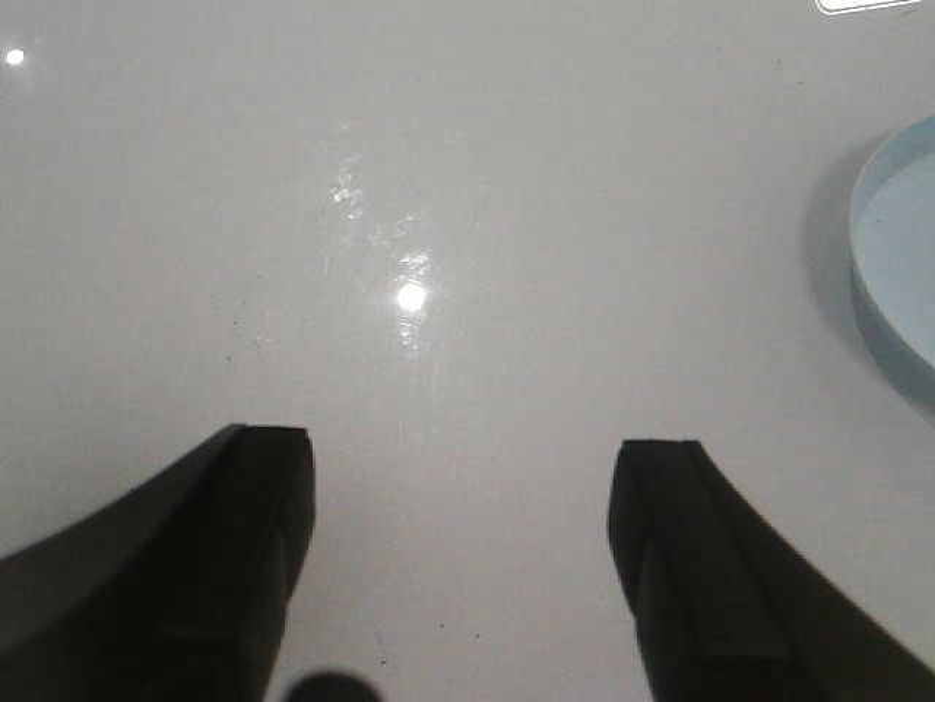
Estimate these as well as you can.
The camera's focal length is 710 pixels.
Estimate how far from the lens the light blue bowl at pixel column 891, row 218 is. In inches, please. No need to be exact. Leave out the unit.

15

